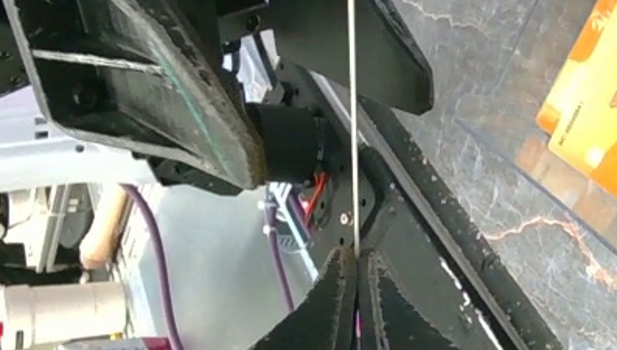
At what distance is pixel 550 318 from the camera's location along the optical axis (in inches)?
13.95

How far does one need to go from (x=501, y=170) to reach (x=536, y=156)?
28mm

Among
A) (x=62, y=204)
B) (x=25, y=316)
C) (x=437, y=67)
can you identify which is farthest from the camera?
(x=62, y=204)

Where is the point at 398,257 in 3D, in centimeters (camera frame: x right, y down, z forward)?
(6.4, 5.8, 46.8)

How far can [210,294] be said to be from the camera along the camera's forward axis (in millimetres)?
750

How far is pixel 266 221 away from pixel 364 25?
45.7 centimetres

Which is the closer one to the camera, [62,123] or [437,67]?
[62,123]

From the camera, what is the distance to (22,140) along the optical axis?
1.466ft

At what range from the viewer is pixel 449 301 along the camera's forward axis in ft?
1.384

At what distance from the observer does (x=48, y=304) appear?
0.956 m

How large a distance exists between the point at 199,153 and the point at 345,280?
68 mm

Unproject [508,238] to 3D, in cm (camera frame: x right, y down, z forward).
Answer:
(11.8, 3.7, 38.4)

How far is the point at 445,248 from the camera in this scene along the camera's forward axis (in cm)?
43.2

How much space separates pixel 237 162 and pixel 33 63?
73 mm

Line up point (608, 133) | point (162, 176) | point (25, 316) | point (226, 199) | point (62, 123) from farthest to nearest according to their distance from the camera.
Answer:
1. point (25, 316)
2. point (226, 199)
3. point (162, 176)
4. point (608, 133)
5. point (62, 123)

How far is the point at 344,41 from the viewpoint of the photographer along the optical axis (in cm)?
19.4

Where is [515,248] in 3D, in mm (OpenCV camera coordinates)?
(120, 42, 380)

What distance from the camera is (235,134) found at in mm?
154

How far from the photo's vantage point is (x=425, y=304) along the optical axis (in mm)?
441

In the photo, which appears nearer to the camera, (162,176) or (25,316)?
(162,176)

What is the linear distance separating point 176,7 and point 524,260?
0.278 meters

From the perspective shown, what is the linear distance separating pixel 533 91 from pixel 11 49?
26.7 centimetres

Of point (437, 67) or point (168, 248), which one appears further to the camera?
point (168, 248)
